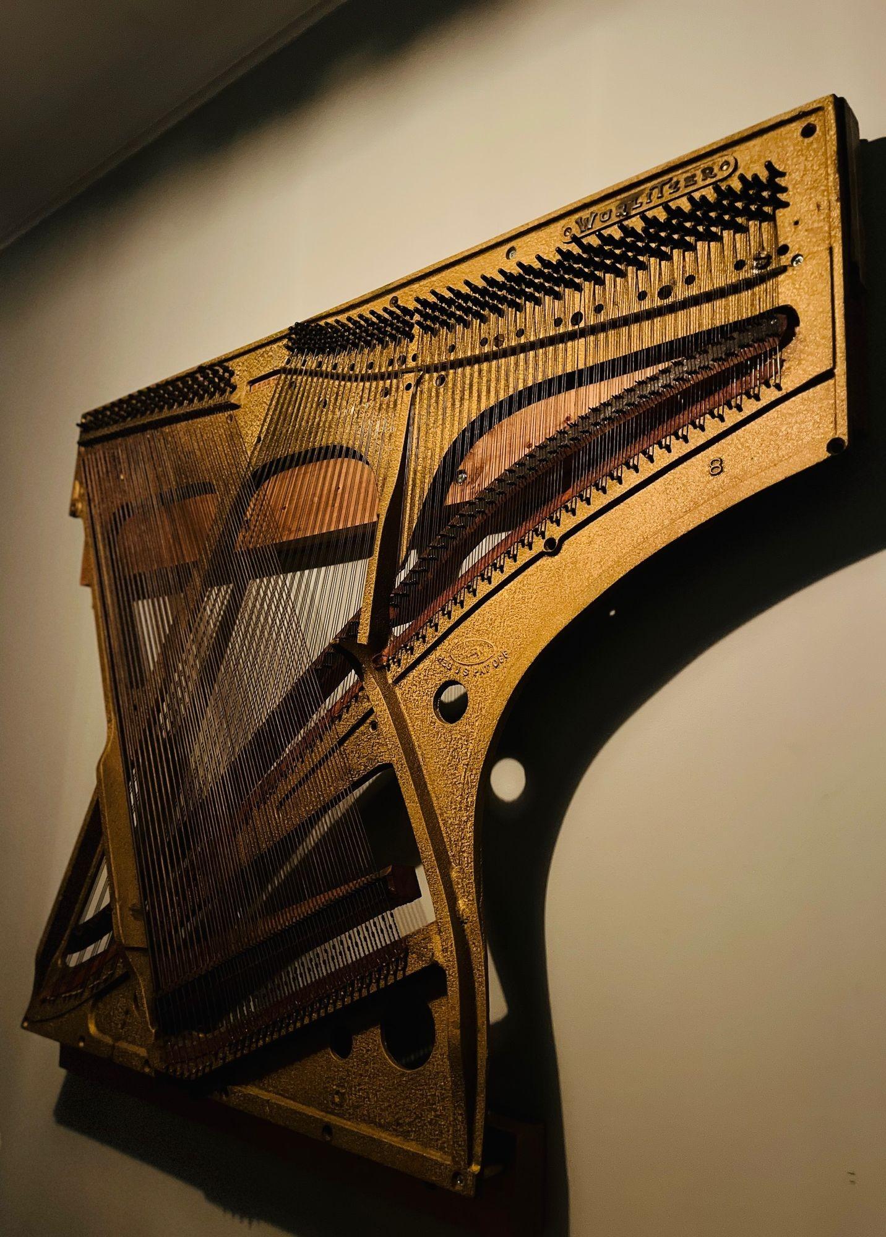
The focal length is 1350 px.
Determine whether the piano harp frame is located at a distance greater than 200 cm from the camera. No.
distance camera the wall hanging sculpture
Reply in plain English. The picture puts the wall hanging sculpture at a depth of 177 cm.
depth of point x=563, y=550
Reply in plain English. Relative to the camera, point x=563, y=550 sits at a depth of 165 cm.
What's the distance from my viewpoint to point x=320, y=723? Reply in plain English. Seen from the camera, point x=320, y=723 lies at a depth of 180 cm.
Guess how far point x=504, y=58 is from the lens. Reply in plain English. The estimated depth of point x=504, y=58 from the camera is 207 cm.
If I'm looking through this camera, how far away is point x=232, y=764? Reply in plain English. Along the camera's viewing axis, point x=232, y=764 is 186 cm out.
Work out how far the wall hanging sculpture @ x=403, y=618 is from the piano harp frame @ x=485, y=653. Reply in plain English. The Euclidean distance from the wall hanging sculpture @ x=403, y=618 to the piano harp frame @ x=485, y=653 measures 15 cm.
